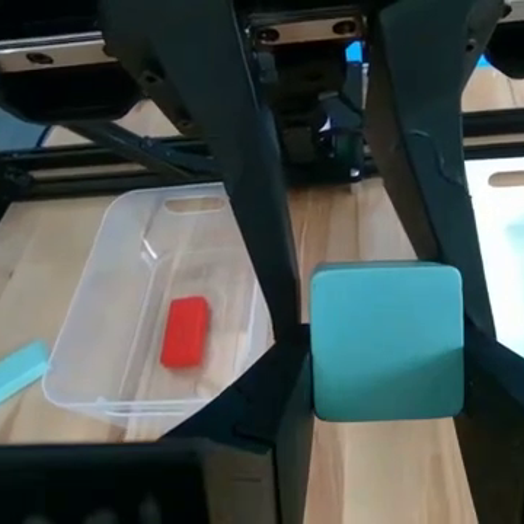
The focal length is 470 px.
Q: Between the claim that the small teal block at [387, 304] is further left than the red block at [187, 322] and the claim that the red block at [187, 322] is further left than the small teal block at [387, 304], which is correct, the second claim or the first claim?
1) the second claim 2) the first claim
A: 1)
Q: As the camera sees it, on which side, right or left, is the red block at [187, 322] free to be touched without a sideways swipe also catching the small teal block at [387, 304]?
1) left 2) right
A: 1)
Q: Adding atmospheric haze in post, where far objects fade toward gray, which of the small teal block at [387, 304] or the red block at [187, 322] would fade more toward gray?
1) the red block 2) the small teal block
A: 1)
